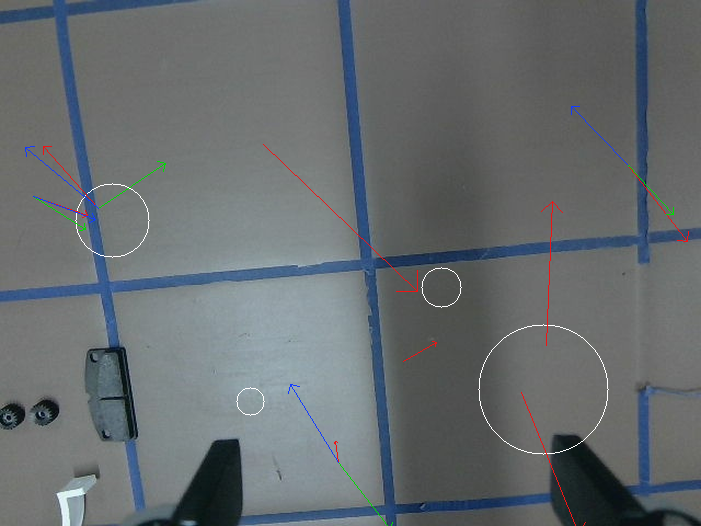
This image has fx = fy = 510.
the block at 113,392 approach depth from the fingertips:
29.2 cm
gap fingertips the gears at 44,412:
44.5 cm
